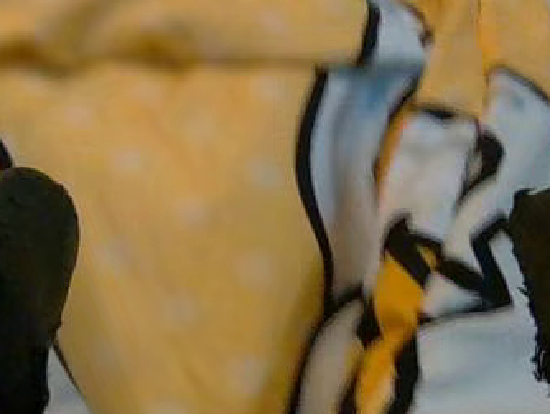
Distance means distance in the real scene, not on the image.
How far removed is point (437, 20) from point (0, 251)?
25.6 centimetres

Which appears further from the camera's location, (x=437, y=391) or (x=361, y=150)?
(x=361, y=150)

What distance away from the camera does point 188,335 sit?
202mm

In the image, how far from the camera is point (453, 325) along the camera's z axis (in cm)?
17.9

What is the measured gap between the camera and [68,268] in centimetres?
9.8

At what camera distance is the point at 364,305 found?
19.4 cm

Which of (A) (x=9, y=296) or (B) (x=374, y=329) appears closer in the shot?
(A) (x=9, y=296)

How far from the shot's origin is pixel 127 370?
0.203 m

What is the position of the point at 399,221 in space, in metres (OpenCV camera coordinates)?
(0.036, 0.004, 0.202)

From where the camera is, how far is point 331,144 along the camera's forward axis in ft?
0.740

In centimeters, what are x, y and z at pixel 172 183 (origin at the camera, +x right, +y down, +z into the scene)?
(-3.4, -0.8, 21.9)

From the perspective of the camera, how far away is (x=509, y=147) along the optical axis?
22.2 centimetres

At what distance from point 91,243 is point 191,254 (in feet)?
0.110

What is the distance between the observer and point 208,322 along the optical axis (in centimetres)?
20.3

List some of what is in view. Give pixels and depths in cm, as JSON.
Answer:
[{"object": "folded yellow blanket", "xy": [211, 172], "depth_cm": 22.1}]

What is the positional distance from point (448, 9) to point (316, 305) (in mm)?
166

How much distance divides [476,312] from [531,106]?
3.73 inches

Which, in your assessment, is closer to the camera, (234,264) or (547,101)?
(234,264)
